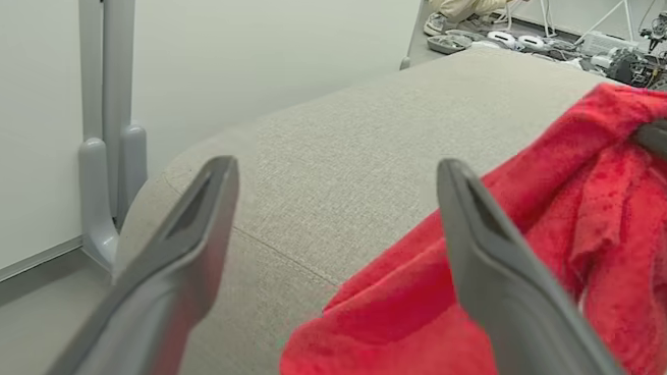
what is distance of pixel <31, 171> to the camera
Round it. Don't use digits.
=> sixty-four centimetres
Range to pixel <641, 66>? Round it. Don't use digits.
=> two hundred sixty centimetres
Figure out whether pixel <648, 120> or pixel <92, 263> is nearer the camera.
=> pixel <648, 120>
